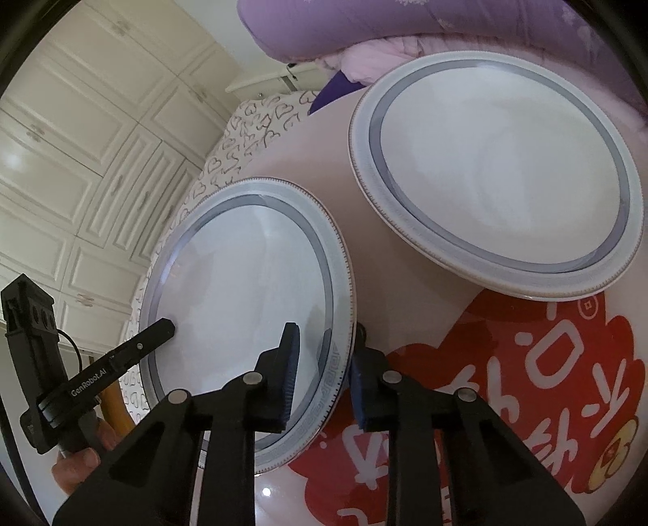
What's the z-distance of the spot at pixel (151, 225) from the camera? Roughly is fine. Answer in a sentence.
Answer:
It's 1327 millimetres away.
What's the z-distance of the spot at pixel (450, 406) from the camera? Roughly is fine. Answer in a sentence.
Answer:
It's 64 millimetres away.
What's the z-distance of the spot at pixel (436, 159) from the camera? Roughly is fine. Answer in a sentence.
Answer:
It's 140 millimetres away.
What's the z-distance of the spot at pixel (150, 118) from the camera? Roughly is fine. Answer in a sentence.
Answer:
It's 1041 millimetres away.
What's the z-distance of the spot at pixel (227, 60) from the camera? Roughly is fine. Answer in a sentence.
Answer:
It's 1186 millimetres away.
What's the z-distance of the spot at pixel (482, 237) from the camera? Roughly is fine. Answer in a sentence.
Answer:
It's 104 millimetres away.
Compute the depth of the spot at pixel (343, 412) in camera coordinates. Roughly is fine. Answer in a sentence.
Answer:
It's roughly 118 millimetres from the lens.
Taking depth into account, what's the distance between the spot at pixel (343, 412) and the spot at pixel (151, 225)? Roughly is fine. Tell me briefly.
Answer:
Roughly 1661 millimetres.
